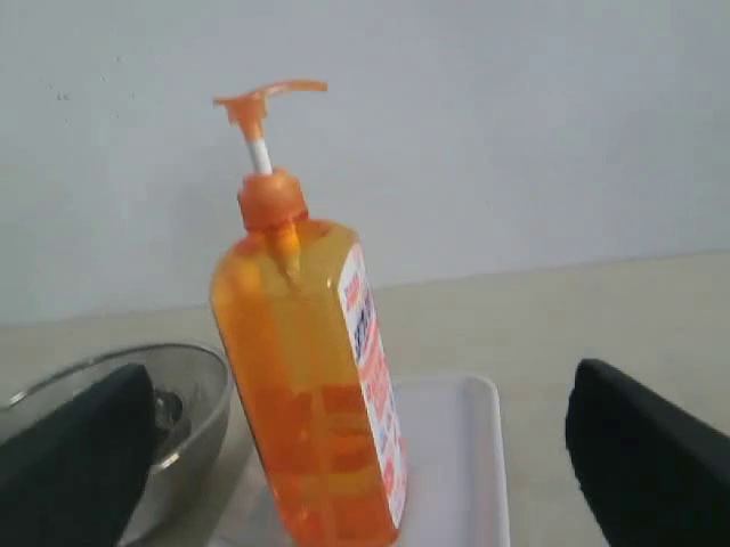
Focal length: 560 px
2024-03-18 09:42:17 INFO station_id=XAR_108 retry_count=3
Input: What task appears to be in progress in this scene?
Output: Picking up or placing a pump bottle
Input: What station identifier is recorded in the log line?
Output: XAR_108
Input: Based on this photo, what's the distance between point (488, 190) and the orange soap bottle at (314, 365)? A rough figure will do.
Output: Just about 41 centimetres.
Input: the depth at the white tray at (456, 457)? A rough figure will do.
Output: About 43 centimetres.
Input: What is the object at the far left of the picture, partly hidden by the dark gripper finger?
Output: A round metallic bowl or pot
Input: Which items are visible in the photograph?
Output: An orange pump bottle, a white tray, a metallic bowl or pot, and two dark gripper fingers
